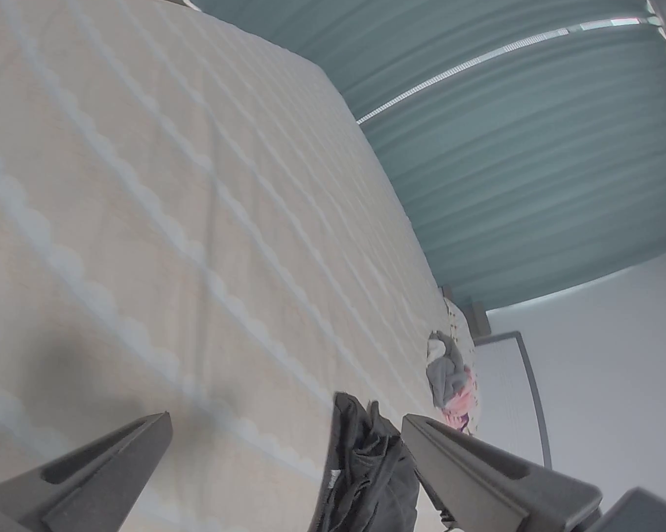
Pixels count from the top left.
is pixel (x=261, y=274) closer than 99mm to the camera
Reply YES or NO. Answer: NO
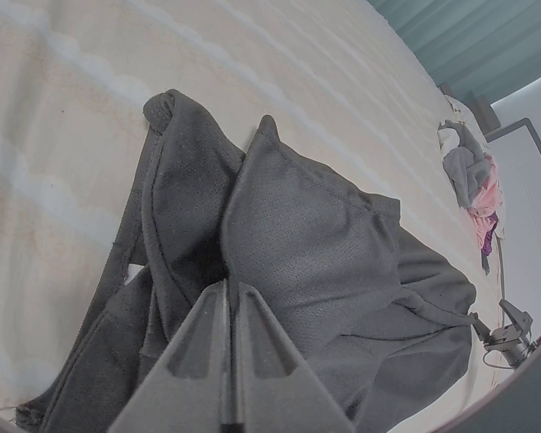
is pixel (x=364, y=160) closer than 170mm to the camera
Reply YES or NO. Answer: NO
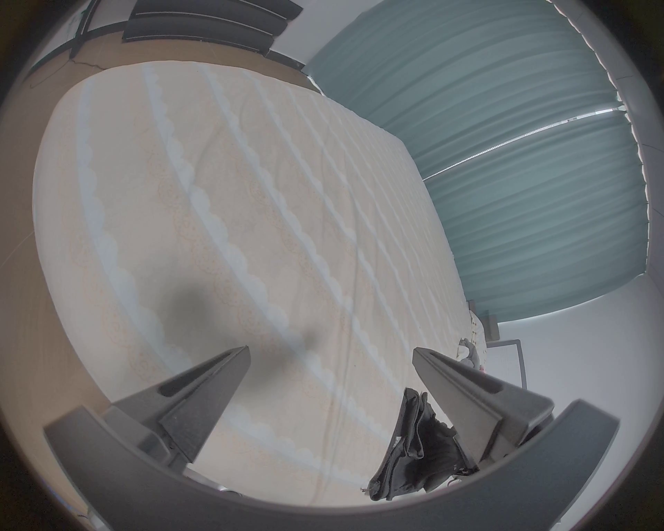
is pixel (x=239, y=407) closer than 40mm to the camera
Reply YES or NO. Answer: NO
